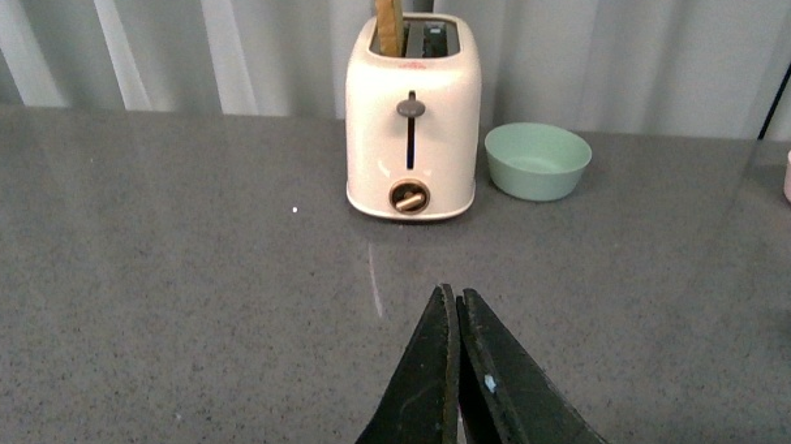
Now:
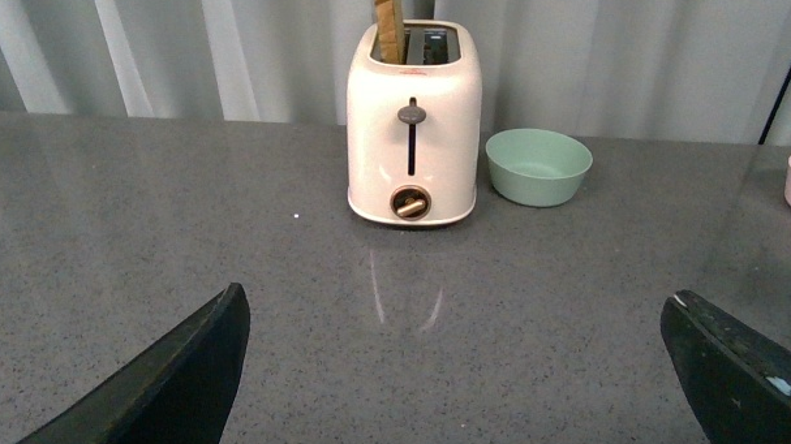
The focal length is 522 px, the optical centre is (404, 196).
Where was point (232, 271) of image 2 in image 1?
[230, 265]
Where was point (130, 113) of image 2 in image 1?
[128, 107]
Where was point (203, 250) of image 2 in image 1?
[202, 244]
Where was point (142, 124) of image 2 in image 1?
[140, 117]
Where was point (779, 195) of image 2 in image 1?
[778, 191]
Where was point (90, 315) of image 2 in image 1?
[88, 309]
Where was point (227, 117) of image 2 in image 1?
[225, 111]
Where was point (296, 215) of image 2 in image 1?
[294, 209]
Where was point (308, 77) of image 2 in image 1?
[306, 70]
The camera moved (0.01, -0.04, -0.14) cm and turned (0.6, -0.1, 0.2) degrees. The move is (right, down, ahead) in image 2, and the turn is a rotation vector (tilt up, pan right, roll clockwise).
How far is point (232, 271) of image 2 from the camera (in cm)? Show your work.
In image 1: (230, 265)
Lens distortion: small
Without the rotation = (230, 265) rotated by (-0.6, 0.1, -0.2) degrees = (231, 271)
Parallax in x = 231 − 232 = -1 px, too small to triangulate
Depth ≈ 48.4 cm
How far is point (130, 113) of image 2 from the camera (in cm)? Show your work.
In image 1: (128, 107)
Lens distortion: small
Without the rotation = (128, 107) rotated by (-0.6, 0.1, -0.2) degrees = (129, 114)
Parallax in x = 129 − 130 = -1 px, too small to triangulate
Depth ≈ 78.6 cm
